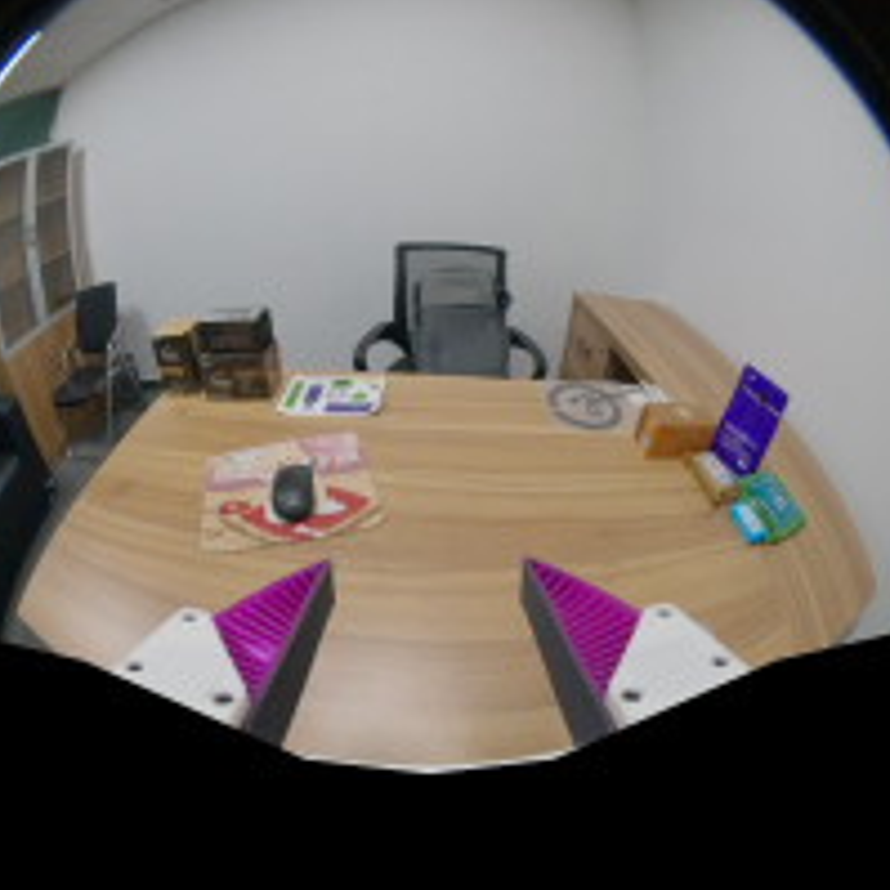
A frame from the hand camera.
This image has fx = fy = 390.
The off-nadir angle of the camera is 51°.
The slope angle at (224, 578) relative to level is 0°.
